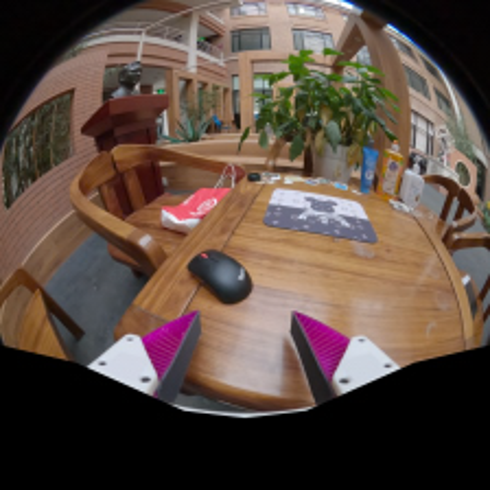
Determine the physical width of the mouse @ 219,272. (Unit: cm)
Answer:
5.0cm
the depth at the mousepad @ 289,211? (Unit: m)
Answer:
0.426m
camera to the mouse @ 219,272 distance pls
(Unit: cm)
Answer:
24.8cm
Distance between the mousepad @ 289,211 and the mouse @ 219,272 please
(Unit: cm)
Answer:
25.0cm
